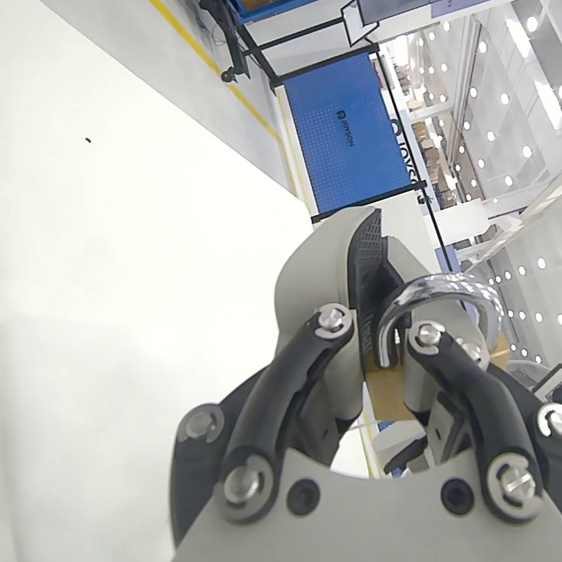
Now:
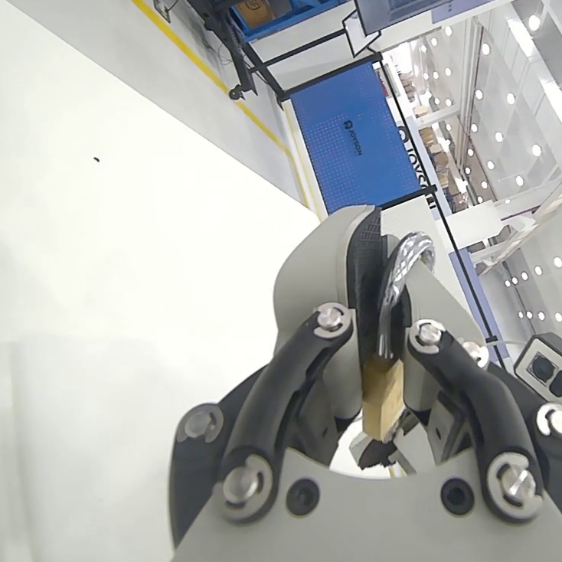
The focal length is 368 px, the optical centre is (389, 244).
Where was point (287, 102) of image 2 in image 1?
[280, 88]
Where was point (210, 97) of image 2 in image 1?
[202, 78]
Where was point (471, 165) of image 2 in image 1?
[461, 163]
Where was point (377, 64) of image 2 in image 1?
[374, 55]
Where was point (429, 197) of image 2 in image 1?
[419, 193]
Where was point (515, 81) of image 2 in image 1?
[510, 81]
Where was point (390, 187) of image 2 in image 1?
[380, 180]
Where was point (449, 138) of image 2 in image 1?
[441, 134]
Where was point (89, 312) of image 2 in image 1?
[79, 297]
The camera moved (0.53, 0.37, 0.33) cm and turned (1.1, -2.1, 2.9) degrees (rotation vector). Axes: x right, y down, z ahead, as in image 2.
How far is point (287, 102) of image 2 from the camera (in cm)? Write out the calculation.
Same point in image 1: (280, 88)
Lens distortion: small
With the camera's turn undone = (280, 88) rotated by (-1.1, 2.1, -2.9) degrees = (288, 103)
Shift in x = 288 - 287 = 1 px, too small to triangulate
Estimated depth ~ 376.9 cm
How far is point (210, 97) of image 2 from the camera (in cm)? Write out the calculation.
Same point in image 1: (202, 78)
Lens distortion: small
With the camera's turn undone = (202, 78) rotated by (-1.1, 2.1, -2.9) degrees = (212, 98)
Shift in x = 212 - 210 = 2 px, too small to triangulate
Estimated depth ~ 215.7 cm
